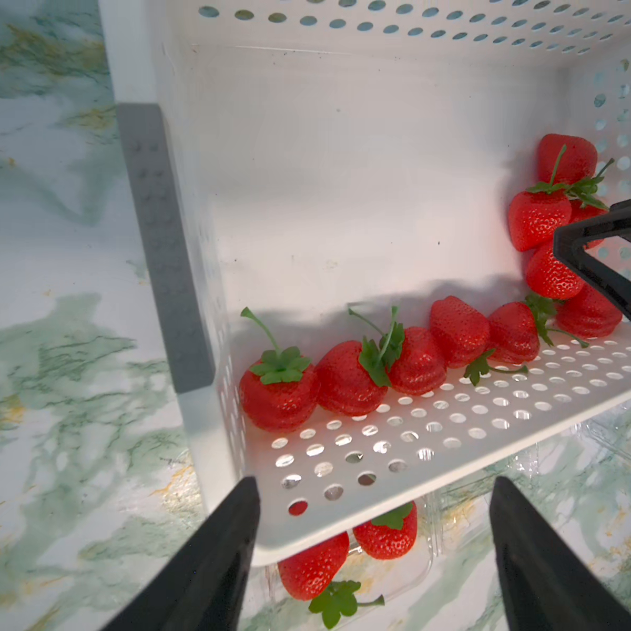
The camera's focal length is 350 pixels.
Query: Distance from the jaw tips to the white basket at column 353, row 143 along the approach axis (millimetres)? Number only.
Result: 162
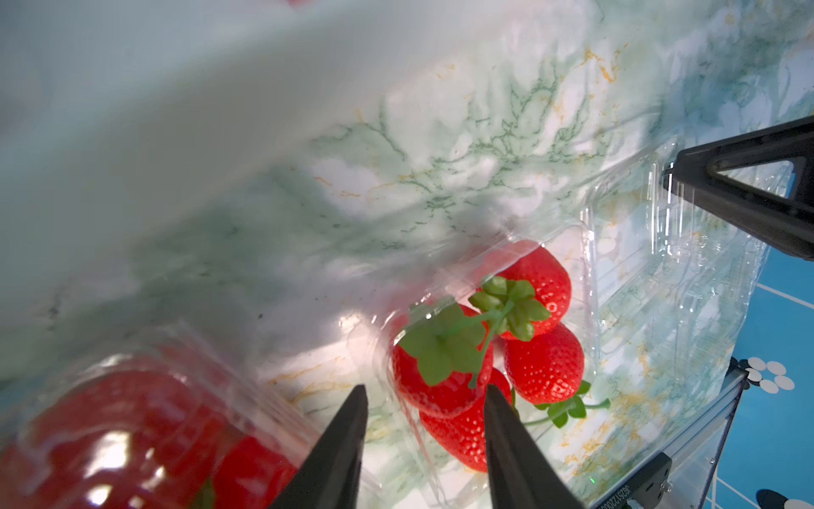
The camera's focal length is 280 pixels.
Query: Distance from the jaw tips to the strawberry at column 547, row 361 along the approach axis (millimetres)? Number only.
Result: 33
